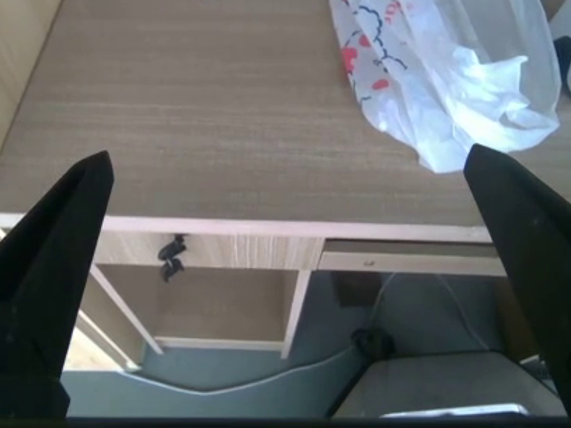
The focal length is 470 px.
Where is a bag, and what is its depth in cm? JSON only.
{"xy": [441, 49], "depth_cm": 34.1}
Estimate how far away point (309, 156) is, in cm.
43.1
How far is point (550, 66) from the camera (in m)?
0.445
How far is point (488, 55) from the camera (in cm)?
49.0
